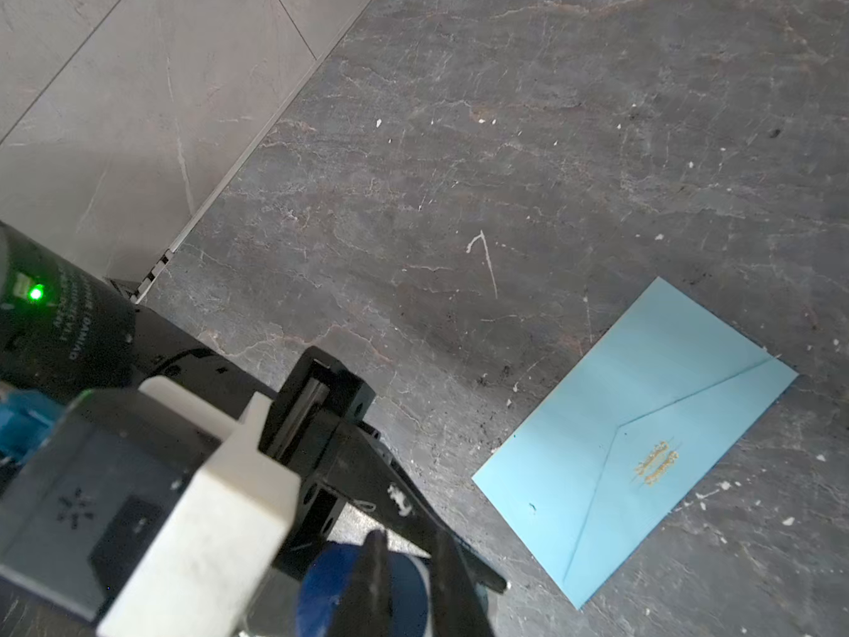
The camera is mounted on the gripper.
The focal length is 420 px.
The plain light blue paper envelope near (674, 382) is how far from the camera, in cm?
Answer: 32.1
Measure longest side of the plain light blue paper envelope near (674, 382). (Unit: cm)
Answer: 21.9
